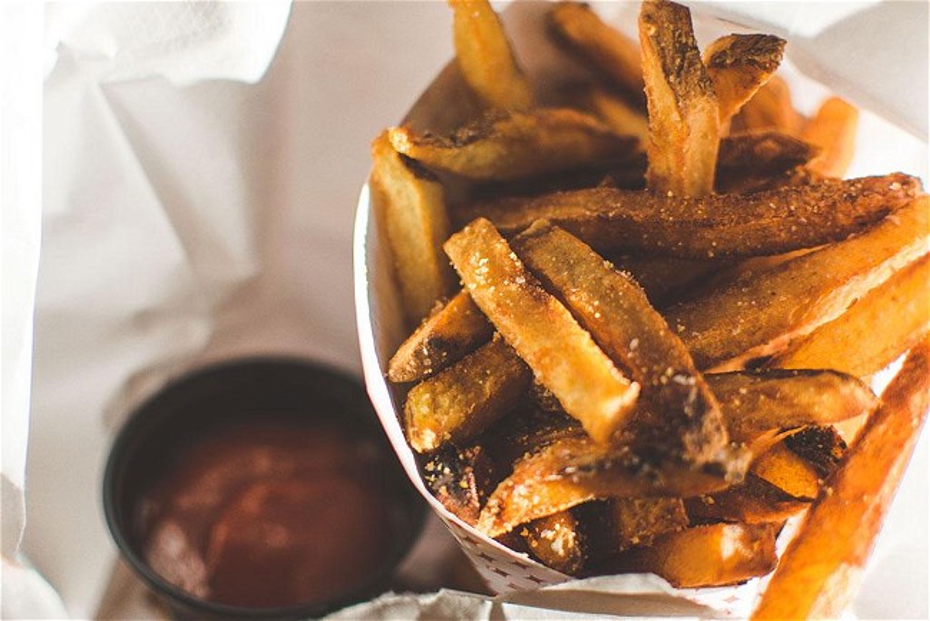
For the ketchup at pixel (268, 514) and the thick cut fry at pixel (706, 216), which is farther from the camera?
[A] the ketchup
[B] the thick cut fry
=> [A] the ketchup
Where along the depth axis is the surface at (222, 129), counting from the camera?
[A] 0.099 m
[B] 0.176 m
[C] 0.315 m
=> [C] 0.315 m
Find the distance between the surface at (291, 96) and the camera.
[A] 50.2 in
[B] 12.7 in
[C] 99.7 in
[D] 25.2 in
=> [B] 12.7 in
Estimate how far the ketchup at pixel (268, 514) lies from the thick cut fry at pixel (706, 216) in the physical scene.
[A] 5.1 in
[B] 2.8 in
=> [A] 5.1 in
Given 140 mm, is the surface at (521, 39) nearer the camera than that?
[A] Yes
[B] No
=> [B] No
